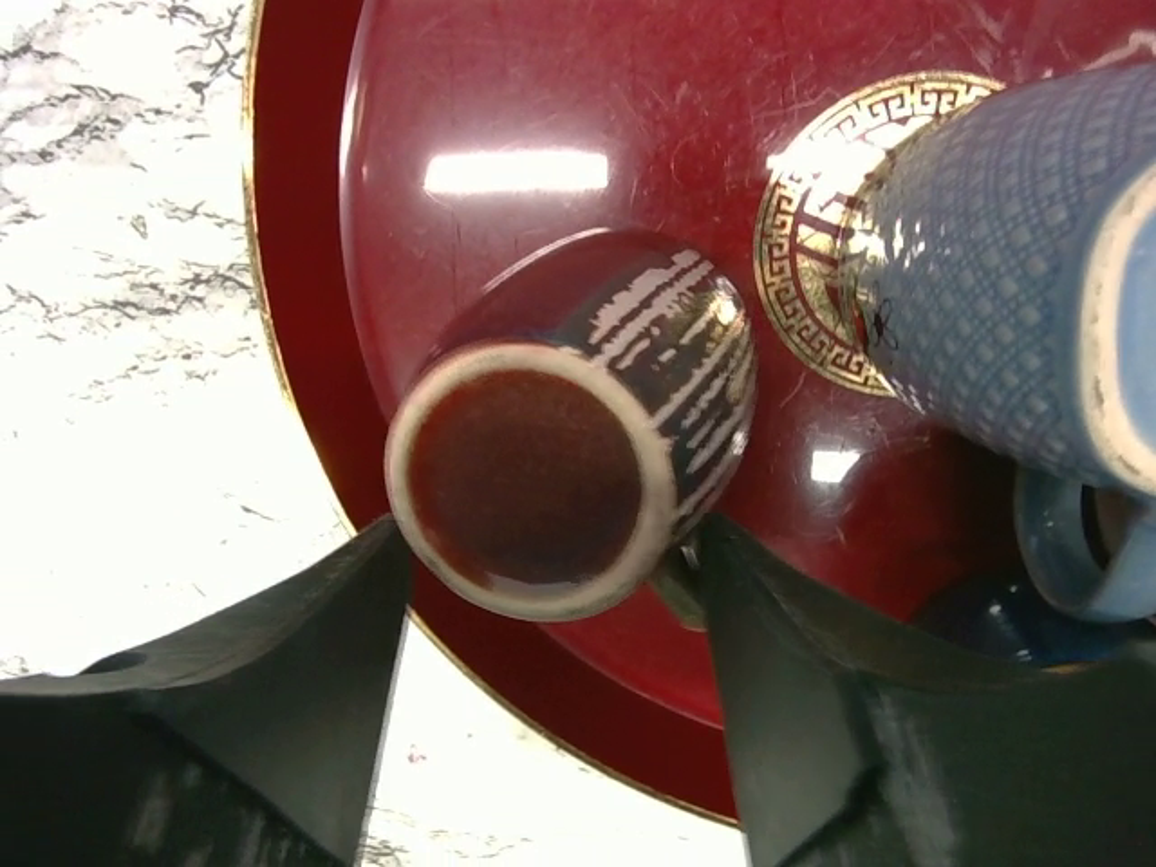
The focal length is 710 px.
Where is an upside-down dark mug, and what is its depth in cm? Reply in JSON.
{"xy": [575, 439], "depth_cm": 9.8}
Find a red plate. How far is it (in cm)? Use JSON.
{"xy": [526, 109], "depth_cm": 16.7}
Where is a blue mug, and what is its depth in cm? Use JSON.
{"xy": [1012, 307], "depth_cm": 8.8}
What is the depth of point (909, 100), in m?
0.151
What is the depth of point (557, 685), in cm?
19.6
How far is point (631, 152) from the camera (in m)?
0.165
